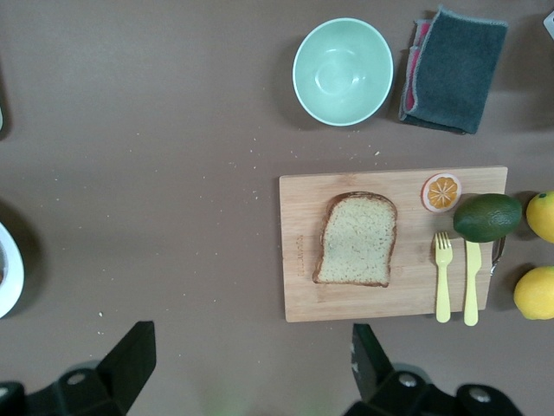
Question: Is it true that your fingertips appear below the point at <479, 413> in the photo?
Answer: no

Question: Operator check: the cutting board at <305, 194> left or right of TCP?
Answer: right

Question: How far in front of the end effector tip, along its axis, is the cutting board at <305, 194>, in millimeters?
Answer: 321 mm

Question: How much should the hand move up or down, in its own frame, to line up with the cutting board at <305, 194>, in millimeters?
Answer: up: 44 mm

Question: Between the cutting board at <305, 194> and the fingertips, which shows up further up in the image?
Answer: the cutting board at <305, 194>

